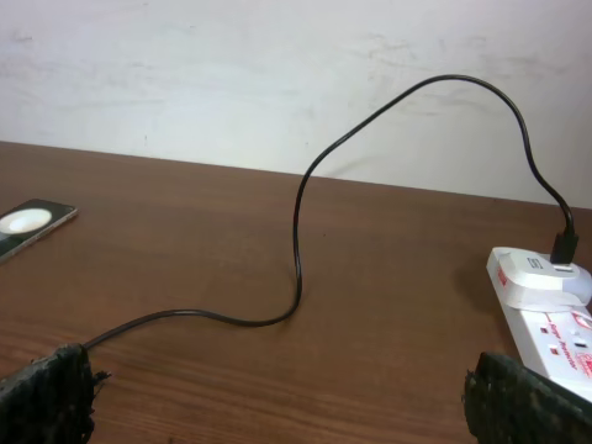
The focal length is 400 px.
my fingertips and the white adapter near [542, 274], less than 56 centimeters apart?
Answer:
Yes
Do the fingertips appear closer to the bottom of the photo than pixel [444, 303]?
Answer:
Yes
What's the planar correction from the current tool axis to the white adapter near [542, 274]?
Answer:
21.0 centimeters to the right / 10.4 centimeters down
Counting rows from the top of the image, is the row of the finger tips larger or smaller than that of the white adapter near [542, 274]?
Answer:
Larger
